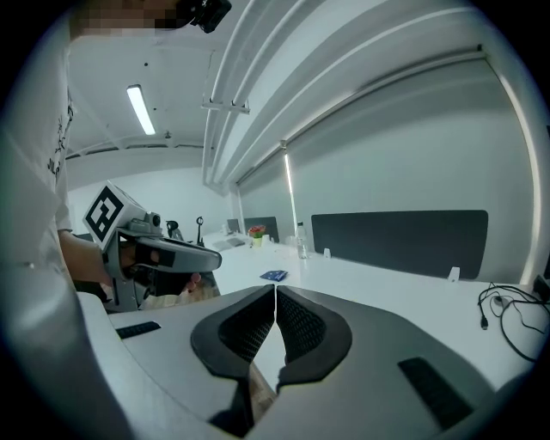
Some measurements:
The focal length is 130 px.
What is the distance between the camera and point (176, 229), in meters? roughly 1.955 meters
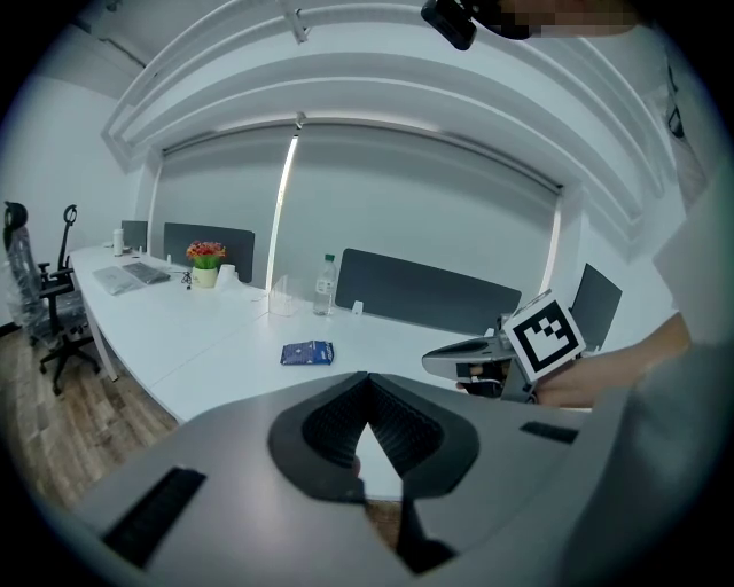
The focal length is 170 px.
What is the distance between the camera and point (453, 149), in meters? roughly 0.754 meters
